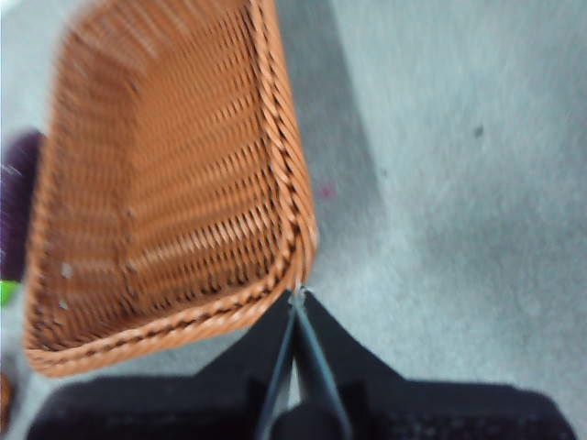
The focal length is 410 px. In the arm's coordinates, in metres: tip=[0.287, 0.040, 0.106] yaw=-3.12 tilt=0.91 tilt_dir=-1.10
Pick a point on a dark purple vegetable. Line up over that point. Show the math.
Dark purple vegetable: pixel (21, 155)
Spot straight below the gripper: (385, 336)
Offset right in the picture ≈ -0.291 m
Offset up in the picture ≈ 0.160 m
Picture right, in the arm's axes = (cos(yaw), sin(yaw)) = (cos(-3.12), sin(-3.12)) = (-1.000, -0.022)
Picture up, in the arm's axes = (-sin(yaw), cos(yaw)) = (0.022, -1.000)
Move = offset right × picture right + offset up × picture up = -0.291 × (-1.000, -0.022) + 0.160 × (0.022, -1.000) = (0.295, -0.154) m
Target = tip + move = (0.287, 0.040) + (0.295, -0.154) = (0.582, -0.114) m
Distance to move = √(0.295² + (-0.154)²) = 0.333 m
Lined up before moving (within 0.02 m)? 0.333 ≥ 0.02, so no
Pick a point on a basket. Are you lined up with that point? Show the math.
Basket: pixel (174, 225)
Spot straight below the gripper: (385, 336)
Offset right in the picture ≈ -0.136 m
Offset up in the picture ≈ 0.080 m
Picture right, in the arm's axes = (cos(yaw), sin(yaw)) = (cos(-3.12), sin(-3.12)) = (-1.000, -0.022)
Picture up, in the arm's axes = (-sin(yaw), cos(yaw)) = (0.022, -1.000)
Move = offset right × picture right + offset up × picture up = -0.136 × (-1.000, -0.022) + 0.080 × (0.022, -1.000) = (0.138, -0.077) m
Target = tip + move = (0.287, 0.040) + (0.138, -0.077) = (0.425, -0.037) m
Distance to move = √(0.138² + (-0.077)²) = 0.158 m
Lined up (within 0.02 m)? 0.158 ≥ 0.02, so no
